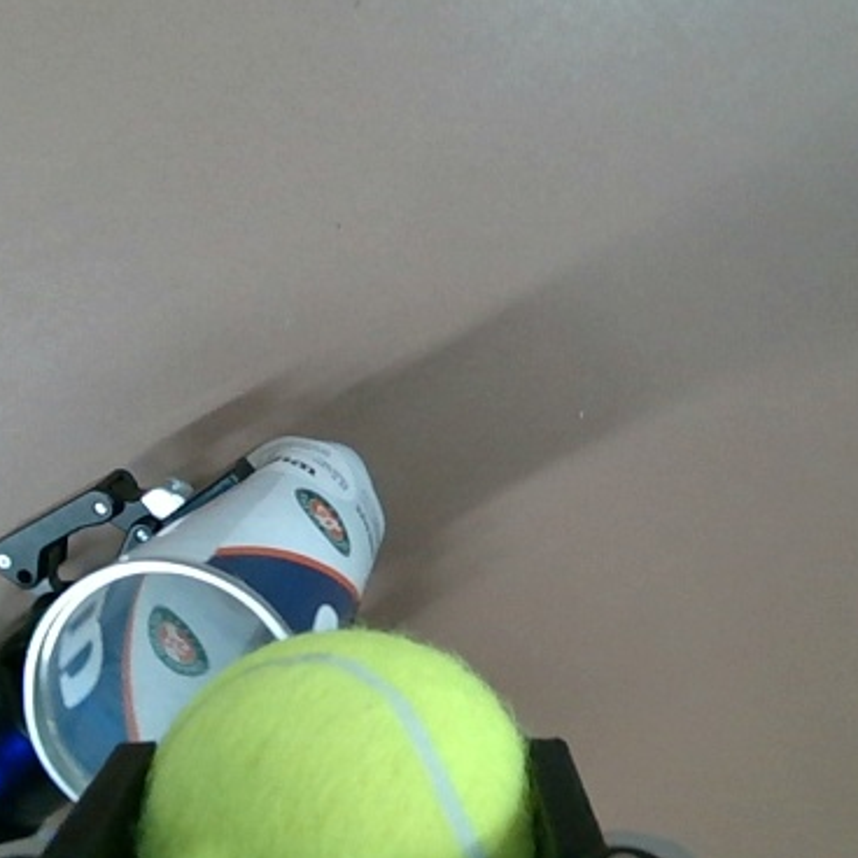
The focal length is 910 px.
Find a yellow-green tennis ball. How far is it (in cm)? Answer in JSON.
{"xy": [339, 838], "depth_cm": 11.8}
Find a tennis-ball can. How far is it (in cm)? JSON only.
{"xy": [257, 565], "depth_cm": 25.8}
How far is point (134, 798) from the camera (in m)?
0.138
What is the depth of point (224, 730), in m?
0.130
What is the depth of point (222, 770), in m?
0.125
